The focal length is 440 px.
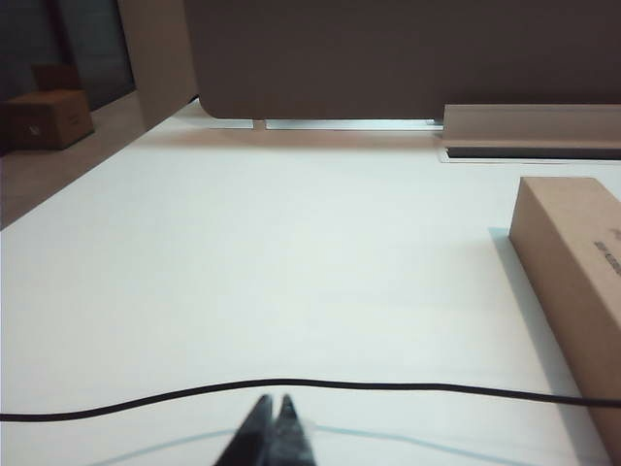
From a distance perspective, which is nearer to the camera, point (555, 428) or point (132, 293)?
point (555, 428)

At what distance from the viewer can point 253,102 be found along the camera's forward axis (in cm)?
75.9

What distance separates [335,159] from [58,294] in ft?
1.317

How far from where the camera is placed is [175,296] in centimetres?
37.9

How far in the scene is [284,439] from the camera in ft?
0.270

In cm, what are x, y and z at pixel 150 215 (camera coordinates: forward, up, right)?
(51.3, 2.2, -19.5)

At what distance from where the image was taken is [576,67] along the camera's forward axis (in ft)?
2.202

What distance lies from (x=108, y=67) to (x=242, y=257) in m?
4.085

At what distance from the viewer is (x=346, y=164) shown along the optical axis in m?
0.636

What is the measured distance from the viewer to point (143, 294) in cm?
38.1

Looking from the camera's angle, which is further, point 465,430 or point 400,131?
point 400,131

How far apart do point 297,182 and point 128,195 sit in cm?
21.6

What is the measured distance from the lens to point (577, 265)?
29.0 cm

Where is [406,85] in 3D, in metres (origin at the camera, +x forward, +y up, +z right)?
(0.715, 0.240, 0.141)

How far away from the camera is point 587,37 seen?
0.647 metres

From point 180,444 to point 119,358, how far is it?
9.3 cm

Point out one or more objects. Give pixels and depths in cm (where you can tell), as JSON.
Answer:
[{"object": "box", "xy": [572, 267], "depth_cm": 29.8}, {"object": "cable", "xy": [290, 382]}]

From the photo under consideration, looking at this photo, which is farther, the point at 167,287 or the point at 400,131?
the point at 400,131
